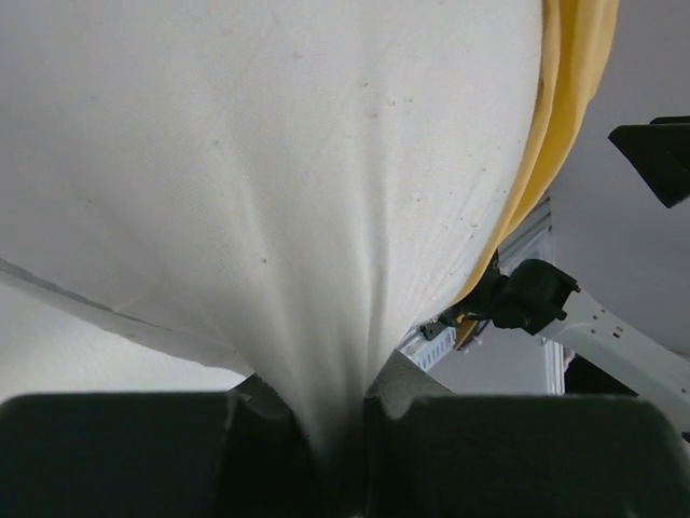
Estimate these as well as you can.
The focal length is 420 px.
### Figure out the depth difference between the surface at x=584, y=219 and the closer surface at x=98, y=375
A: 10.5 cm
B: 21.5 cm
C: 43.9 cm
C

### From this vantage point, how far off is the surface at x=449, y=416?
A: 3.3 cm
B: 7.2 cm
A

### i need the depth for the surface at x=579, y=338
A: 50.0 cm
B: 22.8 cm
C: 74.0 cm
D: 33.8 cm
A

